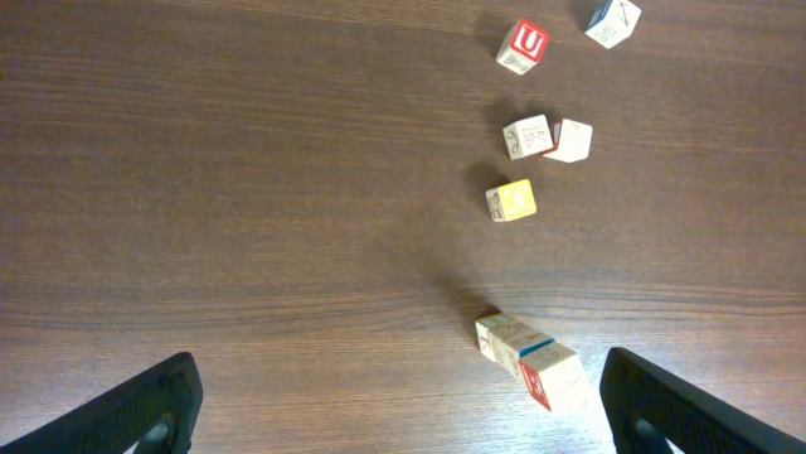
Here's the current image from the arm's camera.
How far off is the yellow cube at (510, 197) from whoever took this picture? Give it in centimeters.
35.6
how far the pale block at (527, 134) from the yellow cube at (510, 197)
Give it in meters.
0.059
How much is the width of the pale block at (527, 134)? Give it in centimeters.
3.8
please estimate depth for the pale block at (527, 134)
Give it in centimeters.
36.2
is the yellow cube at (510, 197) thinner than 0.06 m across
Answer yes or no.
Yes.
